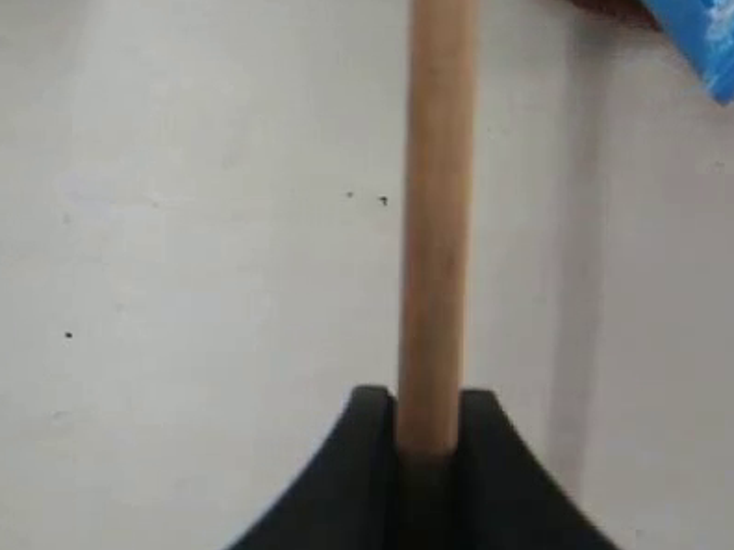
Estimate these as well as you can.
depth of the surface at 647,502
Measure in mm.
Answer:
222
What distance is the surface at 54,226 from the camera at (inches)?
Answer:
8.5
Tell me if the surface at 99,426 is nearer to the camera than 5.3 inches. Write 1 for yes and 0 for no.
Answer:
0
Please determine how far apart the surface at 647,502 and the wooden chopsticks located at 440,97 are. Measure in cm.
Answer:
16.5
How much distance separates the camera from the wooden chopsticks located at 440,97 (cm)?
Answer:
8.6
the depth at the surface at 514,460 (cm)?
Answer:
9.7
